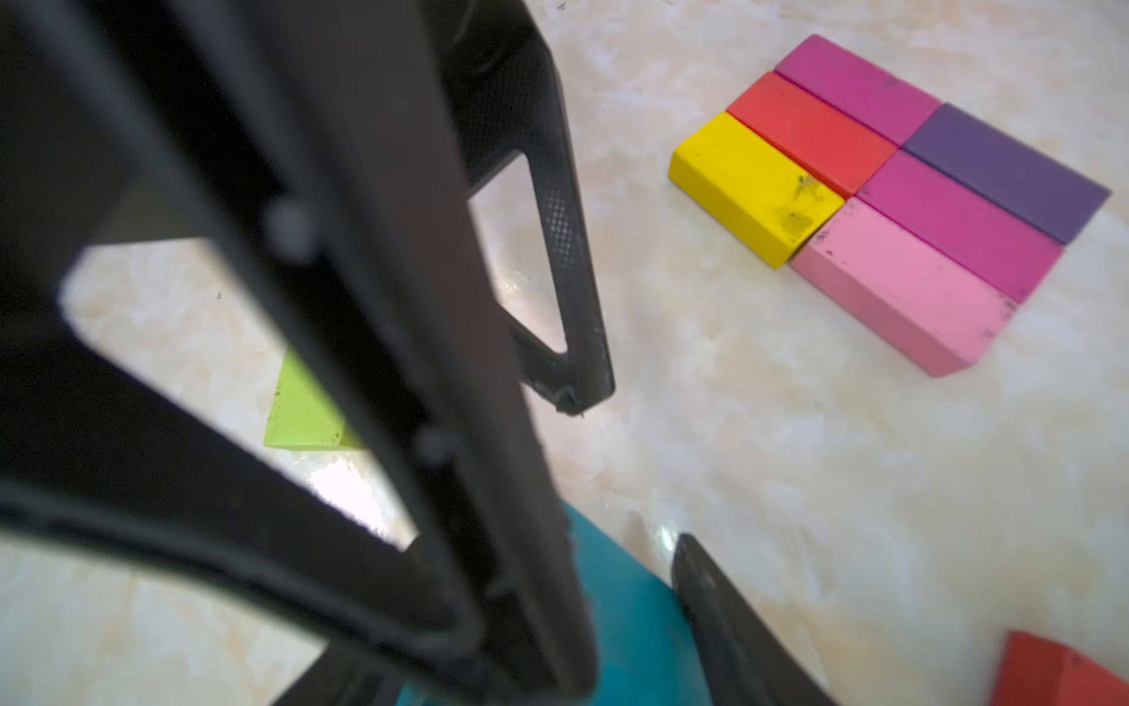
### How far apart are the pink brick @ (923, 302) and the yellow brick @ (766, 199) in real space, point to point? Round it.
Roughly 6 cm

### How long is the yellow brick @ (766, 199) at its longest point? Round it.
Roughly 6 cm

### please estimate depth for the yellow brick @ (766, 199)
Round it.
Roughly 15 cm

